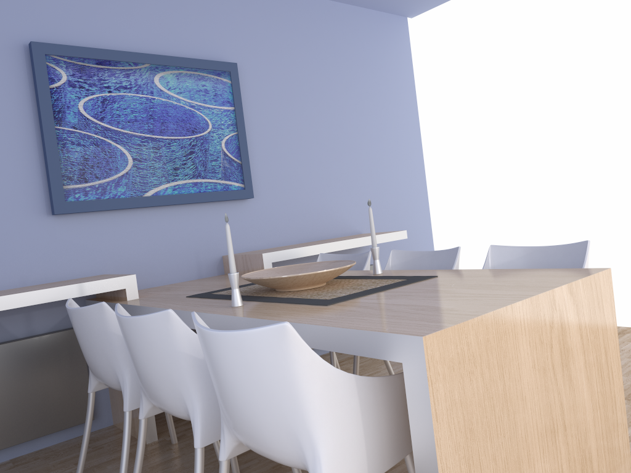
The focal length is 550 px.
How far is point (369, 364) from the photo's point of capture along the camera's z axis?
3.64m

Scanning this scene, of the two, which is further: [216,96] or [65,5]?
[216,96]

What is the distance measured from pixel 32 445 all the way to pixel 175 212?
1.46m

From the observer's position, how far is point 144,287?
3210 mm

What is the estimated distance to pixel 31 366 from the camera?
2.73m

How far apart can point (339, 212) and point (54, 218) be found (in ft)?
6.78

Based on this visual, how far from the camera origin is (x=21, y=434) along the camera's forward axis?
2689 millimetres

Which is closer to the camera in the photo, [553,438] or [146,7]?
[553,438]

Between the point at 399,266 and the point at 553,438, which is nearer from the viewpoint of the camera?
the point at 553,438

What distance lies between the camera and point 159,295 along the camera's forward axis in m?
2.72

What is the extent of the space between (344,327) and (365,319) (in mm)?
94

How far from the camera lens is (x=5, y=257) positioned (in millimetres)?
2757

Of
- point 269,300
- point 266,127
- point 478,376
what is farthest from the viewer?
point 266,127

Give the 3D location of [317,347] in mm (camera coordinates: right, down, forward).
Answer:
(6, 302, 1486)

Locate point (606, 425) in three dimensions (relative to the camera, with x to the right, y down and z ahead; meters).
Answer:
(0.94, 0.61, 1.76)

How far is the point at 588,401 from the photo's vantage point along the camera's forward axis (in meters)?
1.68

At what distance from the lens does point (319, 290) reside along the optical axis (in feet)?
7.14

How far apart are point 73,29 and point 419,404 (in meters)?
2.84

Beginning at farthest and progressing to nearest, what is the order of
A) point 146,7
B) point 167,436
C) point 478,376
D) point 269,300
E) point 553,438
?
point 146,7 → point 167,436 → point 269,300 → point 553,438 → point 478,376

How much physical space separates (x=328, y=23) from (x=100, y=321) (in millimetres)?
3106

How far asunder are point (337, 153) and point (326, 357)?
1.56 metres

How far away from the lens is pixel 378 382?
1331 mm

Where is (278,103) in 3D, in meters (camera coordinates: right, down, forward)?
(-0.26, -0.95, 3.92)
